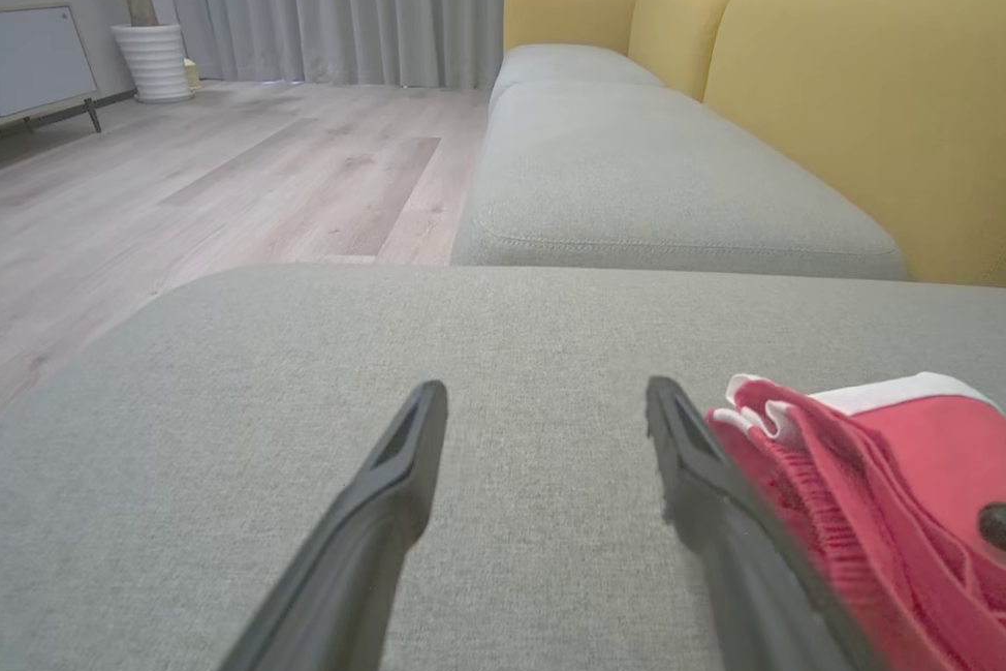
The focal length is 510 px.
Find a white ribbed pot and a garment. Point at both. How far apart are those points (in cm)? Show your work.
White ribbed pot: pixel (151, 42), depth ~ 253.5 cm
Garment: pixel (880, 459), depth ~ 15.8 cm
Offset in the image plane ~ 270.7 cm
Depth offset = 253.5 - 15.8 = 237.7 cm
Total distance = sqrt(offset in the image plane**2 + depth offset**2) = sqrt(270.7**2 + 237.7**2) = 360.2 cm
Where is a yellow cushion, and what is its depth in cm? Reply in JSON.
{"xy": [977, 84], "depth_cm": 56.5}
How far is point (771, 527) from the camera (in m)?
0.069
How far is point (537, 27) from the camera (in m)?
2.485
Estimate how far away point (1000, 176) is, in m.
0.541
